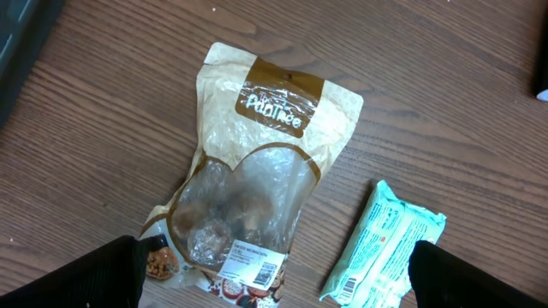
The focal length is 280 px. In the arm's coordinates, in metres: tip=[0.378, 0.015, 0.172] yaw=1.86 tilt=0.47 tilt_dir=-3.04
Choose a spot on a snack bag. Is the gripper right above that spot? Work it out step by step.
Snack bag: at (278, 115)
Spot straight below the gripper: (258, 194)
Gap right in the picture ≈ 0.019 m
Gap up in the picture ≈ 0.070 m
Picture right, in the arm's axes = (cos(yaw), sin(yaw)) = (cos(1.86), sin(1.86)) = (-0.285, 0.958)
Picture up, in the arm's axes = (-sin(yaw), cos(yaw)) = (-0.958, -0.285)
Move = gap right × picture right + gap up × picture up = 0.019 × (-0.285, 0.958) + 0.070 × (-0.958, -0.285) = (-0.072, -0.002) m
New position = tip + move = (0.378, 0.015) + (-0.072, -0.002) = (0.306, 0.013) m
Distance to move = √((-0.072)² + (-0.002)²) = 0.072 m
Lined up (within 0.02 m)? 0.072 ≥ 0.02, so no
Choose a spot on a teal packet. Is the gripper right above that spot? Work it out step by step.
Teal packet: at (368, 283)
Spot straight below the gripper: (258, 194)
Gap right in the picture ≈ 0.106 m
Gap up in the picture ≈ -0.087 m
Picture right, in the arm's axes = (cos(yaw), sin(yaw)) = (cos(1.86), sin(1.86)) = (-0.285, 0.958)
Picture up, in the arm's axes = (-sin(yaw), cos(yaw)) = (-0.958, -0.285)
Move = gap right × picture right + gap up × picture up = 0.106 × (-0.285, 0.958) + (-0.087) × (-0.958, -0.285) = (0.053, 0.126) m
New position = tip + move = (0.378, 0.015) + (0.053, 0.126) = (0.431, 0.141) m
Distance to move = √(0.053² + 0.126²) = 0.137 m
Lined up (within 0.02 m)? 0.137 ≥ 0.02, so no
